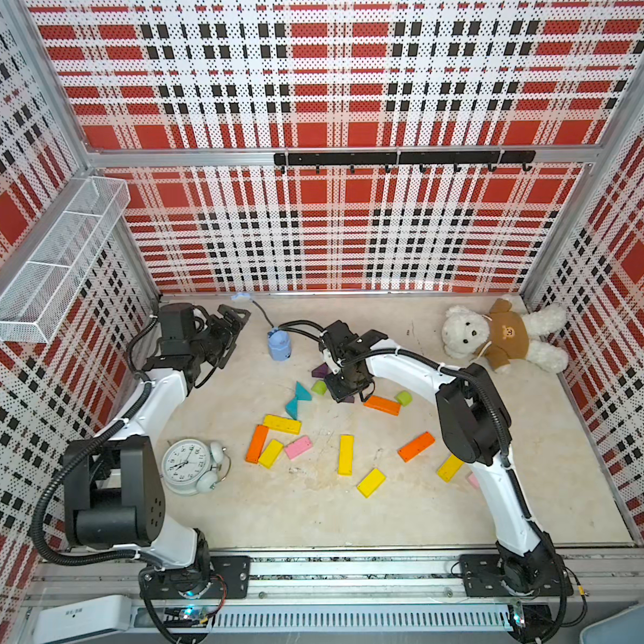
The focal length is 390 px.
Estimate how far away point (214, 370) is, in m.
0.786
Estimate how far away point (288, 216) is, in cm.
107.3
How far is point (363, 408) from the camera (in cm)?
99.6
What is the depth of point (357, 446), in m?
0.920
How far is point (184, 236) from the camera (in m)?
1.114
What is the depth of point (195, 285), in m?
1.265
